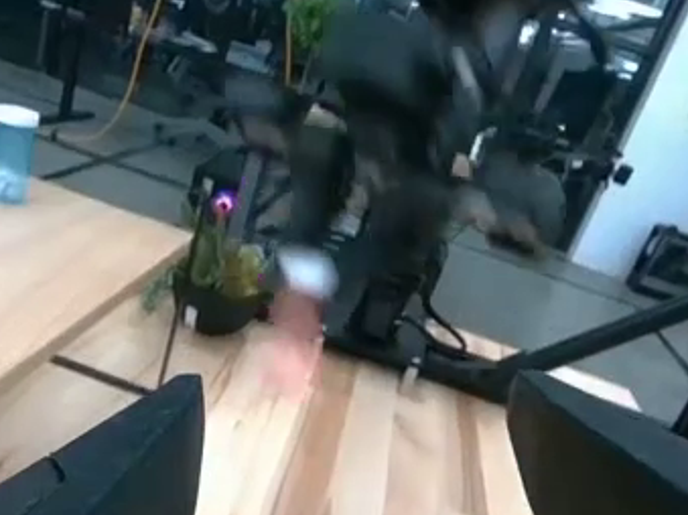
**Question:** How close are the fingertips to the pale-blue bottle at (x=17, y=118), distance-wise? [centimeters]
**Answer:** 40.1 cm.

